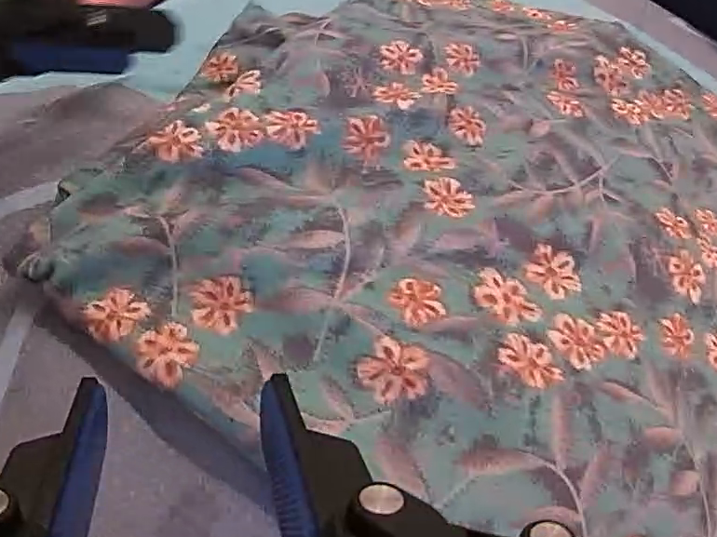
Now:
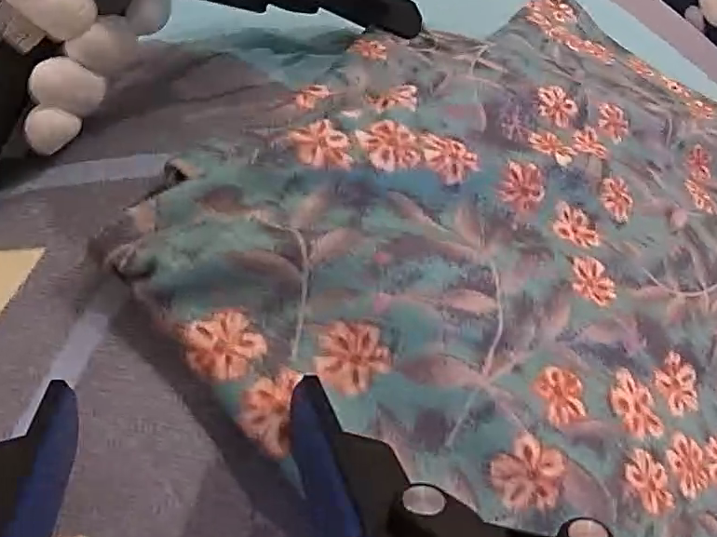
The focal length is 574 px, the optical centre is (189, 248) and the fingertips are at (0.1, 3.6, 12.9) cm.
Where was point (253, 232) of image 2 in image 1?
[127, 224]
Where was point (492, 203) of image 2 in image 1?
[339, 156]
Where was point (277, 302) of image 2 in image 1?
[155, 275]
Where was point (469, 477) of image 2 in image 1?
[340, 383]
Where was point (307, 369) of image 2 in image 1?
[186, 321]
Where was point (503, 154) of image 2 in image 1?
[343, 114]
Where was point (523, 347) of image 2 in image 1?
[374, 267]
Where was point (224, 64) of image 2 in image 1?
[107, 92]
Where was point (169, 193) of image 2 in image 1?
[57, 209]
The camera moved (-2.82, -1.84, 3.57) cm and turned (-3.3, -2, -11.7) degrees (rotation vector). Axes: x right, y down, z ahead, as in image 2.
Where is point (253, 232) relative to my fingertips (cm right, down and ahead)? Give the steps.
In image 1: (127, 224)
Lens distortion: small
With the camera's turn undone = (127, 224) rotated by (3.3, 2, 11.7) degrees = (156, 181)
Disparity in x = 156 − 253 = -97 px
Pixels from centre = 156 − 189 = -33 px
Depth = (focal length × move right − pixels from centre × move ahead) / disparity = (574 × (-2.82) − (-33) × 3.57) / (-97) = (-1618.68 − (-117.81)) / (-97) = -1500.87 / (-97) = 15.5 cm
Right of the camera = (x − centre x) × depth / focal length = (253 − 189) × 15.5 / 574 = 1.7 cm
Down from the camera = (y − centre y) × depth / focal length = (232 − 248) × 15.5 / 574 = -0.4 cm
Offset = (right, down, depth) − fingertips = (1.7, -0.4, 15.5) − (0.1, 3.6, 12.9) = (1.6, -4.0, 2.6) cm
Between the fingers? no
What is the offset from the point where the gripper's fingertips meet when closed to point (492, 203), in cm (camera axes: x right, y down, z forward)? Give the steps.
In image 1: (339, 156)
Lens distortion: too large to triangulate
Depth by eye ≈ 16.5 cm
Right of the camera ≈ 9.7 cm
Down from the camera ≈ -1.4 cm
Offset = (right, down, depth) − fingertips = (9.7, -1.4, 16.5) − (0.1, 3.6, 12.9) = (9.6, -5.0, 3.6) cm
Between the fingers? no
